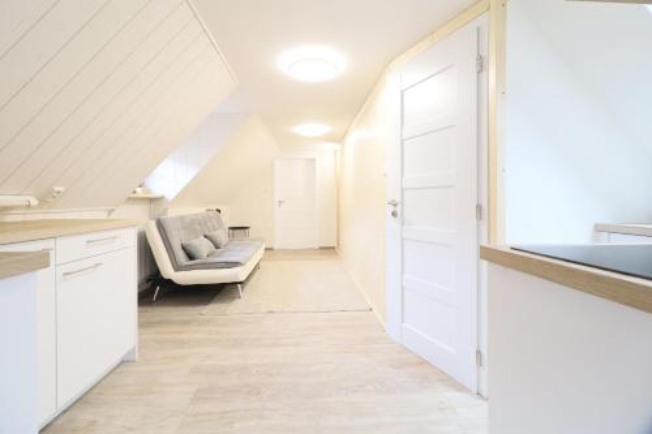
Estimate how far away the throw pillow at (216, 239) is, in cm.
427.7
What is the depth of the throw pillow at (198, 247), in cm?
343.4
